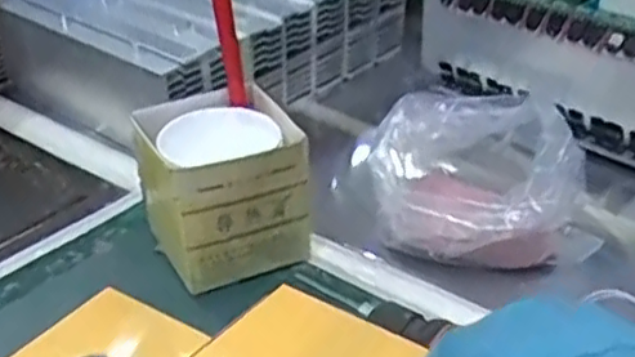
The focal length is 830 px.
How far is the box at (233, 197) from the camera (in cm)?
65.7
